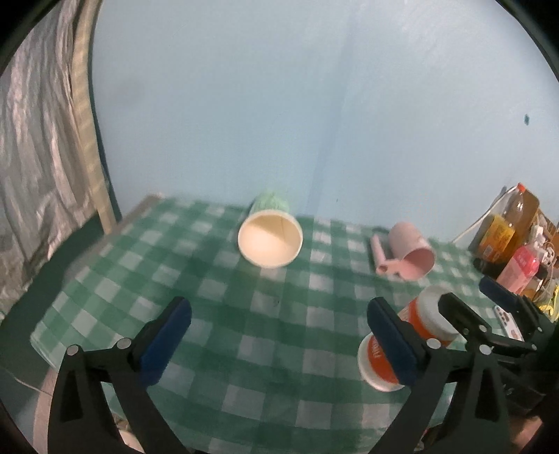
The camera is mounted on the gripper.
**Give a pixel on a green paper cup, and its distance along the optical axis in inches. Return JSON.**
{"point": [270, 234], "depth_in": 13.9}

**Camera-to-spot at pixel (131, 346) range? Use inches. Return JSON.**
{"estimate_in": 2.3}

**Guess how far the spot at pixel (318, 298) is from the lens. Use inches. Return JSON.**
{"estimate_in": 10.9}

